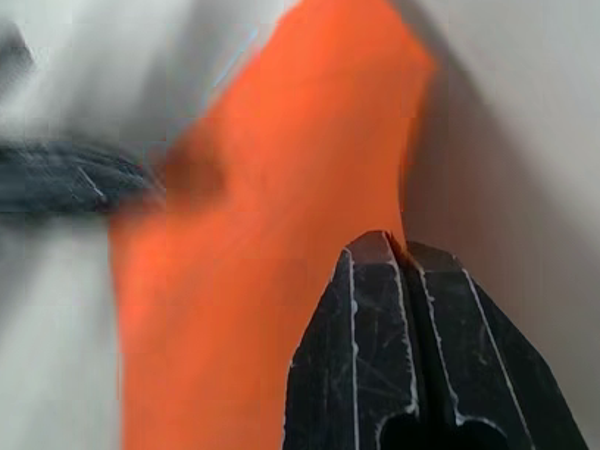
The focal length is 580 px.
which one closer to camera, point (x=236, y=193) or point (x=99, y=90)? Use a full sentence.
Of point (x=236, y=193) and point (x=99, y=90), the camera is closer to point (x=236, y=193).
How far does point (x=99, y=90) sit from point (x=236, y=193)? (Unit: mm) Use a full sentence.
The estimated distance from point (x=99, y=90) to point (x=236, y=193) is 114mm.
distance camera point (x=461, y=303)
(Unit: mm) Use a full sentence.
From the lens, point (x=461, y=303) is about 71mm away.
Tell me the distance from the viewpoint to point (x=215, y=103). (Unit: mm) Use a full sentence.
In this image, the depth of point (x=215, y=103) is roughly 191mm.
Depth to point (x=147, y=62), please. (Unit: mm) Use a full sentence.
Seen from the camera, point (x=147, y=62) lies at a depth of 230mm.
